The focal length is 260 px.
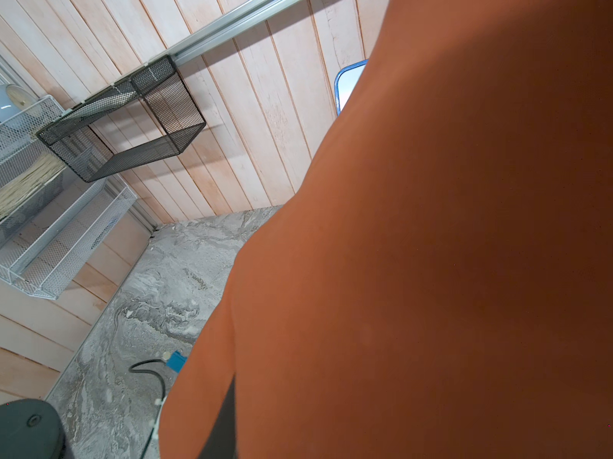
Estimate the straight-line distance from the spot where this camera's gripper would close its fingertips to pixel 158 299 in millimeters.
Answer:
648

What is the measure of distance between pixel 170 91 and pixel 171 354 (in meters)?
0.512

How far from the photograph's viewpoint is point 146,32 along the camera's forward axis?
1.473 ft

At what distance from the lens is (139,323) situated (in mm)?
581

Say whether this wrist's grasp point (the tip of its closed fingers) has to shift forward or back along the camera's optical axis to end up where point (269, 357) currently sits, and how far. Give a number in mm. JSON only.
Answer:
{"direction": "back", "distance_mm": 26}

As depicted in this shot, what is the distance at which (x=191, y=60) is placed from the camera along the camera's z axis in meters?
0.487

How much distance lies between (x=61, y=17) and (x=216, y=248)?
54.8 cm

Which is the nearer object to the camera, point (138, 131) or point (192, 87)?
point (192, 87)

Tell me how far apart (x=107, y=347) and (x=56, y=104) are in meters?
0.574

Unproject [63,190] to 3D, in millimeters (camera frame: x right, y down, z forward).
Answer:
(-623, -93, 587)

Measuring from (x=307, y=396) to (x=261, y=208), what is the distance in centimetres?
68.4

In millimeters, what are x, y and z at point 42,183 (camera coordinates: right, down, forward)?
(-600, -97, 515)

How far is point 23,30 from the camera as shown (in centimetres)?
47.7

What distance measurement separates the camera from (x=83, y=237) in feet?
1.981

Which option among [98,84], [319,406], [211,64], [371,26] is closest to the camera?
[319,406]

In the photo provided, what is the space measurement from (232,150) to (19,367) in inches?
26.10

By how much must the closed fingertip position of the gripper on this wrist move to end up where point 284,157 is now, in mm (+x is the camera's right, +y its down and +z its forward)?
(-46, -207, 504)

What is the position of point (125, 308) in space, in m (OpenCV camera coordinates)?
(-0.487, 0.198, 0.638)

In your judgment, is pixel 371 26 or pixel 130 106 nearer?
pixel 371 26

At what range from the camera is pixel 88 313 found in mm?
632

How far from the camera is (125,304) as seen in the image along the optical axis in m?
0.648

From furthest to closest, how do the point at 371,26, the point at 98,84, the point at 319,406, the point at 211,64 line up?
the point at 98,84 → the point at 211,64 → the point at 371,26 → the point at 319,406

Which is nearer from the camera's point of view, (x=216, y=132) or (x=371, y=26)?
(x=371, y=26)

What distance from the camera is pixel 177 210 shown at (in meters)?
0.813

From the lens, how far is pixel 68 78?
0.537 metres

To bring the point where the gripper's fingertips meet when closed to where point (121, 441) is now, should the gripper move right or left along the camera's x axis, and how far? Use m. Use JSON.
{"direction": "left", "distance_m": 0.309}

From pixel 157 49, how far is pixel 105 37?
11.5 cm
